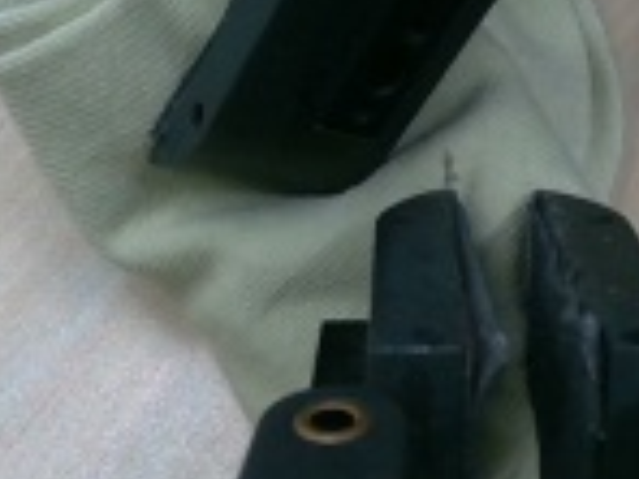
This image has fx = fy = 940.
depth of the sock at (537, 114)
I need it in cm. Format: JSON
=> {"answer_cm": 11.5}
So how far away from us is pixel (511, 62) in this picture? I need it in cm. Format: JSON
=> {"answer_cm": 11.6}
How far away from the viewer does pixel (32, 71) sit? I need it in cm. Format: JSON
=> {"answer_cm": 9.5}
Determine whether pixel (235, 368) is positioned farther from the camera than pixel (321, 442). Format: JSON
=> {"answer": true}
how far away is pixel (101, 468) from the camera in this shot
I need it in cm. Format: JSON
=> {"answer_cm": 12.2}
